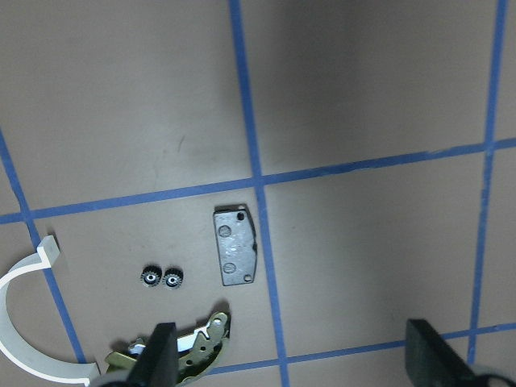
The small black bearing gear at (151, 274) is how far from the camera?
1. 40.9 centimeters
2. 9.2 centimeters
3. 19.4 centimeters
1. 40.9 centimeters

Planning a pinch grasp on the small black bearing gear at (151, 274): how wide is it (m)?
0.022 meters

